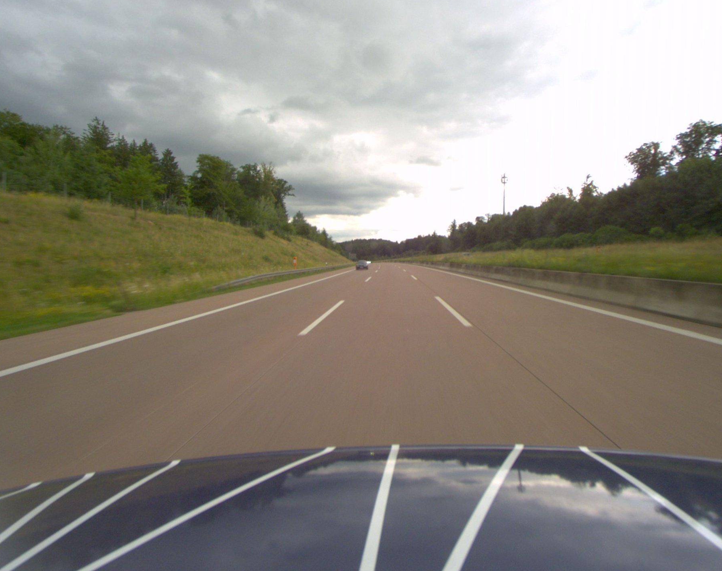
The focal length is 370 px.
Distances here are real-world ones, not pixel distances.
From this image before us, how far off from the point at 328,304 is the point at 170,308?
6181 millimetres

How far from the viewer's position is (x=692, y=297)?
714 centimetres

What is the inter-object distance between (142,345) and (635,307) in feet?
38.5

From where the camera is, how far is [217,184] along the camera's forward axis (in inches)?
2956

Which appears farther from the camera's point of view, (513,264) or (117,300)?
(513,264)

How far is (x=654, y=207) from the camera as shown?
5153 centimetres

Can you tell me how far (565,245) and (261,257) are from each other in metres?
58.9

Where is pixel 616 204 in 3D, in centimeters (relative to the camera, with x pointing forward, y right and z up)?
(5991, 4581, 1440)

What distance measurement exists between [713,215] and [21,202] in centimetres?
6811

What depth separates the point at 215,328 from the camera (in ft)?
32.5

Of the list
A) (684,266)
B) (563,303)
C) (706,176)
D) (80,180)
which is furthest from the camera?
(706,176)

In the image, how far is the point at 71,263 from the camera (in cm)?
1707

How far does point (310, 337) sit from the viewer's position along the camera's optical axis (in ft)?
26.8

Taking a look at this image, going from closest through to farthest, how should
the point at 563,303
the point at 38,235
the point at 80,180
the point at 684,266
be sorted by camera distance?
the point at 684,266, the point at 563,303, the point at 38,235, the point at 80,180

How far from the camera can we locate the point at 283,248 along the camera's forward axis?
63.5m

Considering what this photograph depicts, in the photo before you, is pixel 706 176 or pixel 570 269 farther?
pixel 706 176

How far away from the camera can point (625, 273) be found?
9.69 m

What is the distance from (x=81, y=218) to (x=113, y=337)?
20984 mm

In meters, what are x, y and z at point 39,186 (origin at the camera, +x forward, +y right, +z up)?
(34.46, -27.66, 8.81)

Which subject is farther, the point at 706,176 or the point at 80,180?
the point at 706,176

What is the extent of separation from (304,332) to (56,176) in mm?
40921

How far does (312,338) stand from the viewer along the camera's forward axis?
26.3ft

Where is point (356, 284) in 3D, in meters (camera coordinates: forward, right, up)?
(23.70, -0.10, 0.13)
